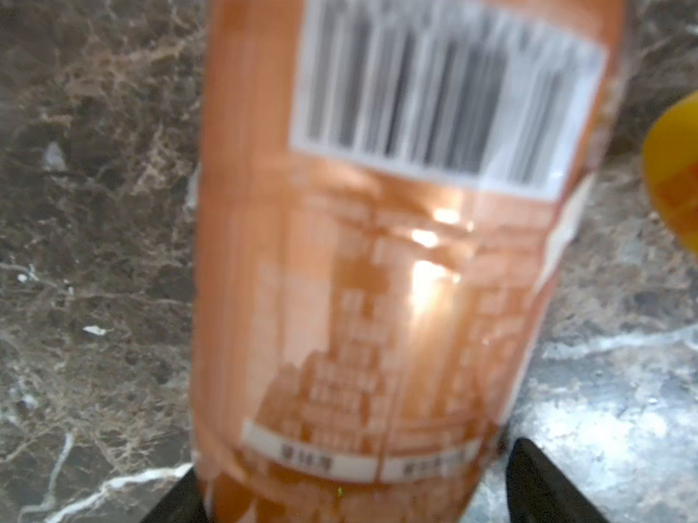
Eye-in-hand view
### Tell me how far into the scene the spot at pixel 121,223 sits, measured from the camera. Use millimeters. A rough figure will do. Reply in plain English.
Looks like 112 mm.

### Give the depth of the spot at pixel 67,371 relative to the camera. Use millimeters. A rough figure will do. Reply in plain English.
Around 124 mm.

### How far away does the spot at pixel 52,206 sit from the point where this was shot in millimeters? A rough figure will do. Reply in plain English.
The spot at pixel 52,206 sits about 115 mm away.

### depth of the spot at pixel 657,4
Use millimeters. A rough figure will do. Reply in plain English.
Estimated at 78 mm.

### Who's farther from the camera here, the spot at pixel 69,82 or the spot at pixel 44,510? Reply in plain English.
The spot at pixel 44,510 is further.

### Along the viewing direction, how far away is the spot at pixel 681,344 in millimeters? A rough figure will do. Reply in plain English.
About 87 mm from the camera.

